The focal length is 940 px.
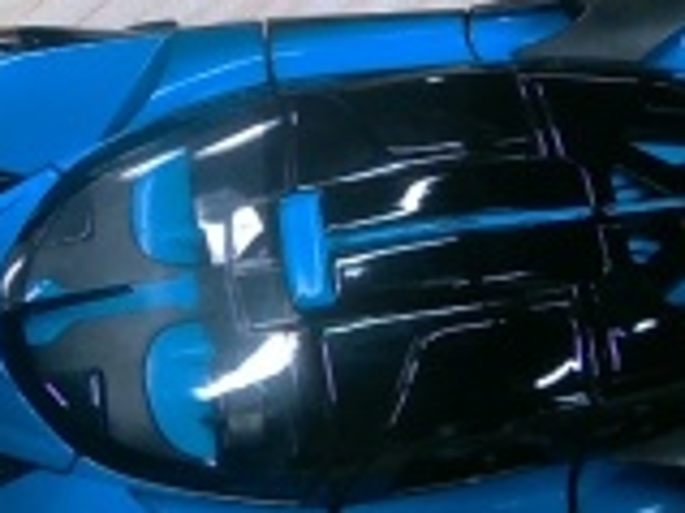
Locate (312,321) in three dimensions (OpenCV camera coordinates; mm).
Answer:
(-3, 6, 95)

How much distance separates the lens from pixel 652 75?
107 millimetres

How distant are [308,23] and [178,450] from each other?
0.052m

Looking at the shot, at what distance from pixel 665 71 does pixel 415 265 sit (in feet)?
0.128

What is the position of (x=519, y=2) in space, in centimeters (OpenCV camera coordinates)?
(2.2, -3.2, 11.7)

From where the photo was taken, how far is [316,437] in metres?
0.095

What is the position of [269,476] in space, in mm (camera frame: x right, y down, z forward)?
(-7, 22, 95)

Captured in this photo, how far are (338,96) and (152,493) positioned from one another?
46 millimetres

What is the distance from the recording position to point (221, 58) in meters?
0.107

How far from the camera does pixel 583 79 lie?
0.341 ft

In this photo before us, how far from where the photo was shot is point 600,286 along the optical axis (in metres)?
0.097

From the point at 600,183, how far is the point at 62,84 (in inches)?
2.39

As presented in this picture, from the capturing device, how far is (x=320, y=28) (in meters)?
0.111

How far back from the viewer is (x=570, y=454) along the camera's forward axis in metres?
0.098

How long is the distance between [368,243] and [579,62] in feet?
0.114

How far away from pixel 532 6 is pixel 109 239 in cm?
5.9

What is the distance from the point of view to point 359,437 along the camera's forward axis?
3.73 inches

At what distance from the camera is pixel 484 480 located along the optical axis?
98 millimetres
